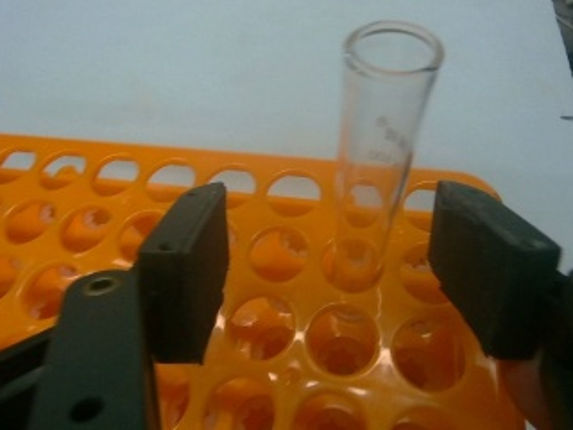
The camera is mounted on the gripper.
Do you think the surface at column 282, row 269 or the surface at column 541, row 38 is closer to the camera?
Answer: The surface at column 282, row 269 is closer.
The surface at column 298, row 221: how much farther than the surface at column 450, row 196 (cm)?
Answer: 3.5 centimetres behind.
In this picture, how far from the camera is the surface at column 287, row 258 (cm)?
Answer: 11.9 centimetres or so.
